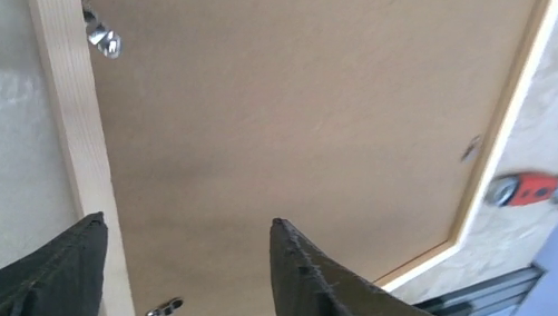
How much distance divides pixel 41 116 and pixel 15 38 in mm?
34

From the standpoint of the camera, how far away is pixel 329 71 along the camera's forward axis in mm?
254

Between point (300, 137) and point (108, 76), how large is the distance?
118 mm

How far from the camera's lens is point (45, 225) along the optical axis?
210 mm

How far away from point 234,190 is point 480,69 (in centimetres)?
19.9

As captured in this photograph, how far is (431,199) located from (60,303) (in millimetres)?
357

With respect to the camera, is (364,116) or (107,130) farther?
(364,116)

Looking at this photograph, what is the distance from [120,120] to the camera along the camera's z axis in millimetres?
194

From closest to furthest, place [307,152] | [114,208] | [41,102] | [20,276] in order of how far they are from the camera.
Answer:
[20,276] → [41,102] → [114,208] → [307,152]

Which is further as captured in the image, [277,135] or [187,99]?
[277,135]

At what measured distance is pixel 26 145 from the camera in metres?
0.184

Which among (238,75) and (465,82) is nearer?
(238,75)

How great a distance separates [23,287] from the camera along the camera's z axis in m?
0.083

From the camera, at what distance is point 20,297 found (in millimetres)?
78

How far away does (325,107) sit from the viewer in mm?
267

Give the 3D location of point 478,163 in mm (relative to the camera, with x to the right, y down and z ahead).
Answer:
(164, 4, 423)

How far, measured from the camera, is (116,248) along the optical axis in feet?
0.730

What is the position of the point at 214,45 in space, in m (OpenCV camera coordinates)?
(-0.028, -0.048, 0.202)

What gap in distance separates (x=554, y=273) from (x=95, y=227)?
0.827m

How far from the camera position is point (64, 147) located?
187 millimetres

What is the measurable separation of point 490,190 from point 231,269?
12.33 inches

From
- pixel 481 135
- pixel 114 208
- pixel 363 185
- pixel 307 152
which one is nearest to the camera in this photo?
pixel 114 208

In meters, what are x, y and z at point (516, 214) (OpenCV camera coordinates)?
(0.270, 0.064, 0.590)
